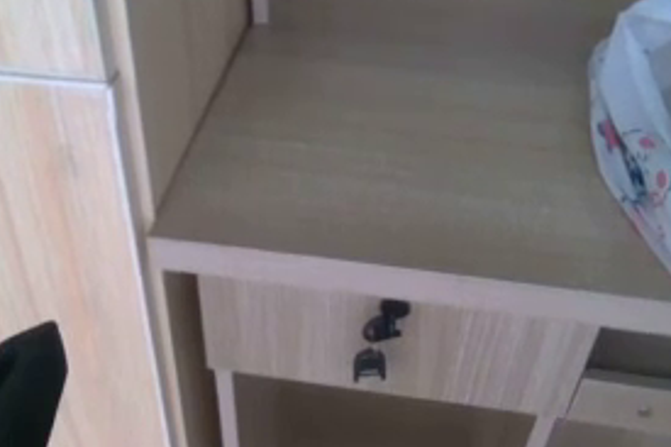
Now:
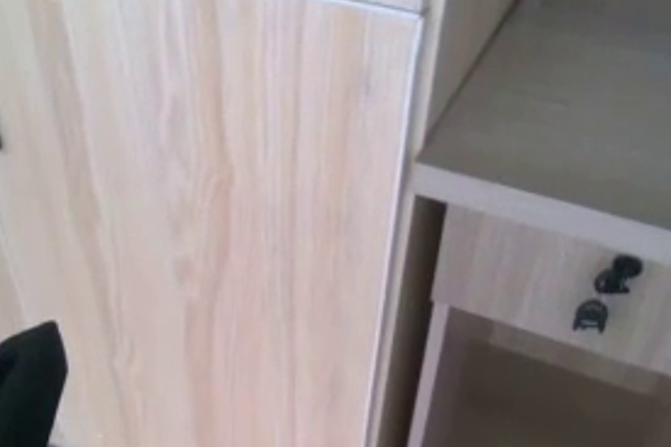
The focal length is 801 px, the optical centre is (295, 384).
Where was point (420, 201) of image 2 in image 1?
[168, 274]
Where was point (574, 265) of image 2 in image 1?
[342, 315]
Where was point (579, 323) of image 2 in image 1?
[359, 373]
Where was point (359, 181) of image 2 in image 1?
[95, 264]
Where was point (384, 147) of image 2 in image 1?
[109, 226]
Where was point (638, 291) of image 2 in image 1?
[411, 332]
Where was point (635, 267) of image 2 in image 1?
[402, 309]
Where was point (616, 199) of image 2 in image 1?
[366, 242]
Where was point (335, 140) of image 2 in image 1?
[56, 225]
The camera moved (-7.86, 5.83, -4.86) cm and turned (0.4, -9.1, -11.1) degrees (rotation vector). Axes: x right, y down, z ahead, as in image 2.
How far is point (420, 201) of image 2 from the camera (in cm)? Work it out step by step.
In image 1: (168, 274)
Lens distortion: small
Without the rotation = (168, 274) rotated by (-0.4, 9.1, 11.1) degrees = (318, 271)
Disparity in x = 318 - 420 = -102 px
Pixels from centre = 318 - 295 = 23 px
Depth = (focal length × move right - pixels from centre × move ahead) / disparity = (801 × (-7.86) - 23 × (-4.86)) / (-102) = (-6295.86 - (-111.78)) / (-102) = -6184.08 / (-102) = 60.6 cm
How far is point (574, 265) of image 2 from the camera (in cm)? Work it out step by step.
In image 1: (342, 315)
Lens distortion: small
Without the rotation = (342, 315) rotated by (-0.4, 9.1, 11.1) degrees = (483, 342)
Disparity in x = 483 - 574 = -91 px
Pixels from centre = 483 - 295 = 188 px
Depth = (focal length × move right - pixels from centre × move ahead) / disparity = (801 × (-7.86) - 188 × (-4.86)) / (-91) = (-6295.86 - (-913.68)) / (-91) = -5382.18 / (-91) = 59.1 cm
